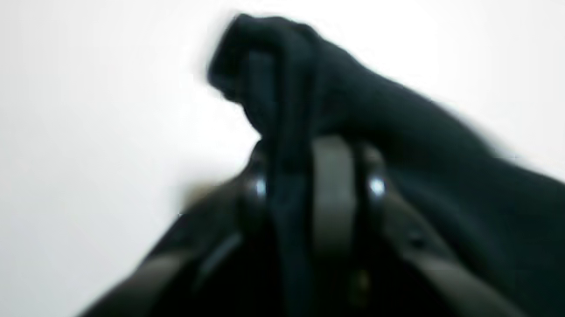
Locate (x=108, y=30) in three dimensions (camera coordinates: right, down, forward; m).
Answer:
(-0.085, -0.062, 0.240)

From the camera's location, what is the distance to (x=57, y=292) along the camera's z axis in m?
0.190

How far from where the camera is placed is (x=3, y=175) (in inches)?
8.19

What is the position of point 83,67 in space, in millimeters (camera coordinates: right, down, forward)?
(-93, -42, 231)

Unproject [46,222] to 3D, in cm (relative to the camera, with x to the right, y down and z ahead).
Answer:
(-9.8, 2.7, 20.1)

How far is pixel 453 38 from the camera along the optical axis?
0.829 feet

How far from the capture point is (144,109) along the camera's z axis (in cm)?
22.5

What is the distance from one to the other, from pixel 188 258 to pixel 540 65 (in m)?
0.237

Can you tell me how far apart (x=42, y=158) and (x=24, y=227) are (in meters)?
0.031

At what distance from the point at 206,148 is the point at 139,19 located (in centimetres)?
7.7

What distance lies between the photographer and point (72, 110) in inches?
8.75

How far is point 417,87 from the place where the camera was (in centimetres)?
23.9

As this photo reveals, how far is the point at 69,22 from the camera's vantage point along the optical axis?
0.241 meters

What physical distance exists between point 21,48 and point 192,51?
8.0 centimetres

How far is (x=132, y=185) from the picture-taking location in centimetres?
21.0

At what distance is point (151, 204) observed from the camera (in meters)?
0.207
